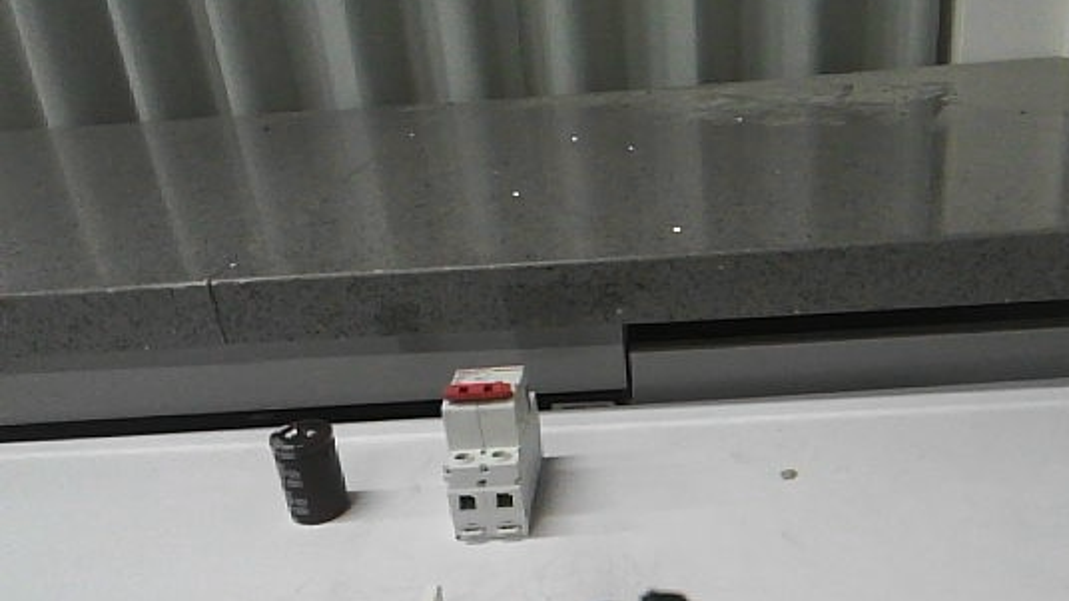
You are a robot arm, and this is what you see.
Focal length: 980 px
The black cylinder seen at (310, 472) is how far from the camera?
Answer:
roughly 49.0 centimeters
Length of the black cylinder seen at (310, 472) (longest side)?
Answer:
roughly 5.3 centimeters
